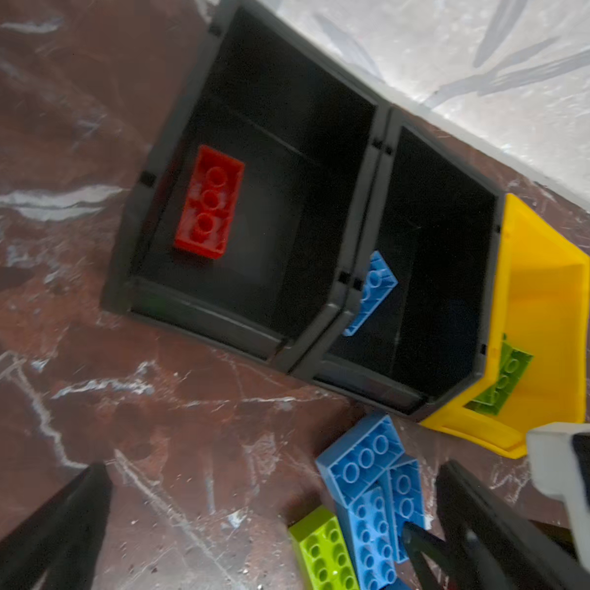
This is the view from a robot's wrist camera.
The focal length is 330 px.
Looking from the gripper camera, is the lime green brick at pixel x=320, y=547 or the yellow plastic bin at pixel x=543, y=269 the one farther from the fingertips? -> yellow plastic bin
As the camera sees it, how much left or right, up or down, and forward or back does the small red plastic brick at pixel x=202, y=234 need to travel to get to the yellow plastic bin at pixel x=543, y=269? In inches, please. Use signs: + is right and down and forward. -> [+11.8, +0.6, +3.7]
